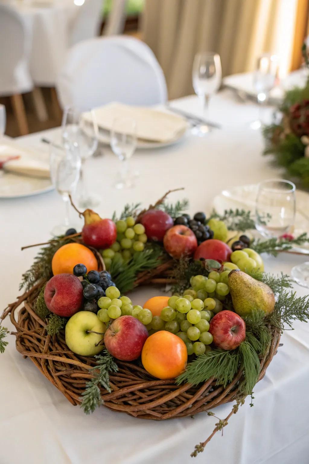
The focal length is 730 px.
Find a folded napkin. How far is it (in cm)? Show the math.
Pixel: (143, 121)
Edge pixels: (85, 113), (185, 129)
Span in the image = sqrt((185 - 85)^2 + (129 - 113)^2) = 101 px
Real span ≈ 27.1 cm
Distance from the camera = focal length * real span / span in the image = 730 * 27.1 / 101 = 195.9 cm
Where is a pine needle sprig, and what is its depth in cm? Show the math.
Pixel: (97, 381)
Edge pixels: (85, 413), (109, 353)
Span in the image = sqrt((109 - 85)^2 + (413 - 353)^2) = 65 px
Real span ≈ 10.3 cm
Distance from the camera = focal length * real span / span in the image = 730 * 10.3 / 65 = 115.7 cm
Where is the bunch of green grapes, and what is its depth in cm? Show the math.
Pixel: (121, 308)
Edge pixels: (97, 301), (152, 317)
Span in the image = sqrt((152 - 97)^2 + (317 - 301)^2) = 57 px
Real span ≈ 9.5 cm
Distance from the camera = focal length * real span / span in the image = 730 * 9.5 / 57 = 121.7 cm
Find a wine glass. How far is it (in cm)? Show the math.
Pixel: (86, 146)
Edge pixels: (76, 108), (89, 207)
Span in the image = sqrt((89 - 76)^2 + (207 - 108)^2) = 100 px
Real span ≈ 23.1 cm
Distance from the camera = focal length * real span / span in the image = 730 * 23.1 / 100 = 168.6 cm
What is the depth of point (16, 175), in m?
1.736
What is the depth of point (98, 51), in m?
2.283
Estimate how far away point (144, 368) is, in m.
1.198
